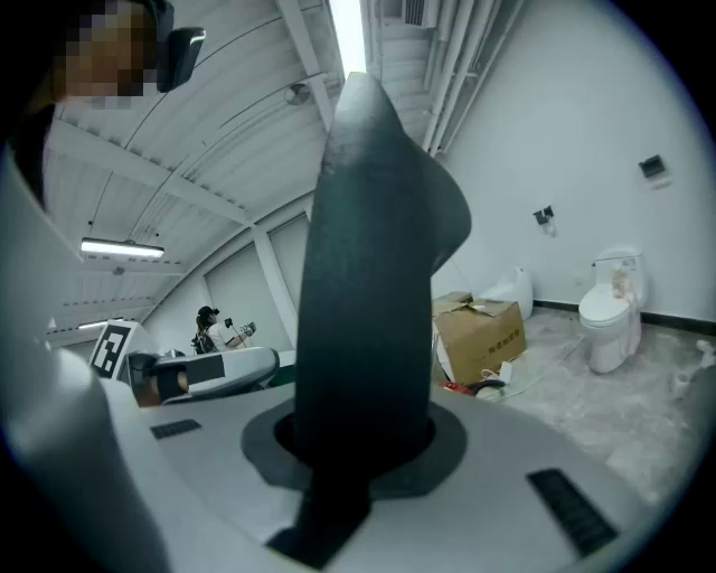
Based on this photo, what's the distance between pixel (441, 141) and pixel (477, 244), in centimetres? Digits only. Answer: 165
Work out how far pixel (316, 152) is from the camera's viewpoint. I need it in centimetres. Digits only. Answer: 177
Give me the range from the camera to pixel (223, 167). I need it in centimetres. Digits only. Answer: 137
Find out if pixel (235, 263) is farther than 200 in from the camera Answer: No.
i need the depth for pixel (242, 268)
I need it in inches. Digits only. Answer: 102
